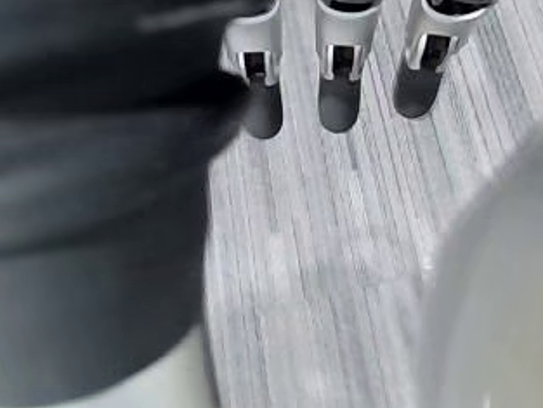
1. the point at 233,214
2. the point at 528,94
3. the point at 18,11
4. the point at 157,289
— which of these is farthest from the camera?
the point at 233,214

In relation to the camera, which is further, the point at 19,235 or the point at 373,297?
the point at 373,297

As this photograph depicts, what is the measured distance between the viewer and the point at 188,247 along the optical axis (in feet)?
0.231

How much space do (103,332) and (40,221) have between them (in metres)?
0.016

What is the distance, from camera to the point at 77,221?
5.7cm

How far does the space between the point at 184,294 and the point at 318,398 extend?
59.1cm

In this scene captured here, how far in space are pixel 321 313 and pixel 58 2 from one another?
2.017 feet

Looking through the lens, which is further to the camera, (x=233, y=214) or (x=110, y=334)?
(x=233, y=214)

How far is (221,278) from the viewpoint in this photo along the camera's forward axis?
71.7 centimetres

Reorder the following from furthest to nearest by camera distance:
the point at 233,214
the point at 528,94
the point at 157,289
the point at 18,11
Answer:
1. the point at 233,214
2. the point at 528,94
3. the point at 157,289
4. the point at 18,11

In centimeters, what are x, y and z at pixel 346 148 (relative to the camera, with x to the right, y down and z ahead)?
(9.5, -7.0, 66.2)

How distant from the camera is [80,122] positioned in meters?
0.053

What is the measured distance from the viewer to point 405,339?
0.584 m

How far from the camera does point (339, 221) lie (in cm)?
64.9

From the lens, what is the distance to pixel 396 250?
60.6cm

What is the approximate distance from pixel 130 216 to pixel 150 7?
2.3cm

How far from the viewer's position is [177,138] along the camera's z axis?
61 mm

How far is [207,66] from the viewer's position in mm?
63

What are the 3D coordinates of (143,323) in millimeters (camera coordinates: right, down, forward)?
(-15, 14, 66)

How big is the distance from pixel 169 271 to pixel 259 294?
2.054 ft

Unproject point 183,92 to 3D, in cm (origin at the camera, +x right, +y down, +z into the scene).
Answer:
(-1.0, -1.3, 6.1)

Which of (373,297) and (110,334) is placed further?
(373,297)

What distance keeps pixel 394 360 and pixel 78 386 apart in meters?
0.564
